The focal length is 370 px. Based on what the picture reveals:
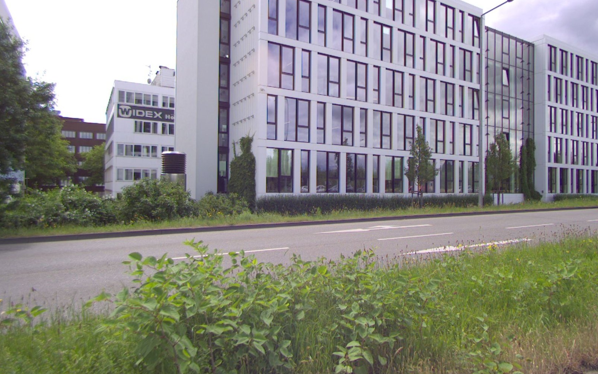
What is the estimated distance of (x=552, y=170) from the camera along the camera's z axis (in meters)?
44.7

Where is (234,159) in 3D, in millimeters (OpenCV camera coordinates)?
(-4739, -1970, 27163)

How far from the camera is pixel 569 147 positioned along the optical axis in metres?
46.9

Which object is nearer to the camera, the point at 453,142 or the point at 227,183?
the point at 227,183

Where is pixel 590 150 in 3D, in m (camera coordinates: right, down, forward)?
(39.22, -4.69, 49.41)

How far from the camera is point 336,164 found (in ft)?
92.5

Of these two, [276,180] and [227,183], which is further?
[227,183]

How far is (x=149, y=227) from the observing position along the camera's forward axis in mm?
10358

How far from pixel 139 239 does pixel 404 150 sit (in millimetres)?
26351

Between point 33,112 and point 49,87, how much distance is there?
1.26 meters

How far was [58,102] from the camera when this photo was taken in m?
10.7

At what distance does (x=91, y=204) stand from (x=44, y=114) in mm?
6843

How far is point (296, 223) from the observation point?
40.9ft

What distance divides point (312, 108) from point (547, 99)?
33.7 meters

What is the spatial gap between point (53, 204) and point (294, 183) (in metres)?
15.0

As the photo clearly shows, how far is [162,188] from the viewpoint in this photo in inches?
685

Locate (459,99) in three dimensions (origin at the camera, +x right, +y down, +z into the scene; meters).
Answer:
(15.74, -8.23, 35.92)

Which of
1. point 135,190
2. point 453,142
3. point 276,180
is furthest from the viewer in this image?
point 453,142

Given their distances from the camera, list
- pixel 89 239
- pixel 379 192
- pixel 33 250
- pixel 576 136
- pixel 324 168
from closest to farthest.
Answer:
pixel 33 250 → pixel 89 239 → pixel 324 168 → pixel 379 192 → pixel 576 136

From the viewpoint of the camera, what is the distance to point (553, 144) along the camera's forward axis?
44634 millimetres

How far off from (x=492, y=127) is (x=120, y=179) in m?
47.4

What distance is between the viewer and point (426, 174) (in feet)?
86.1
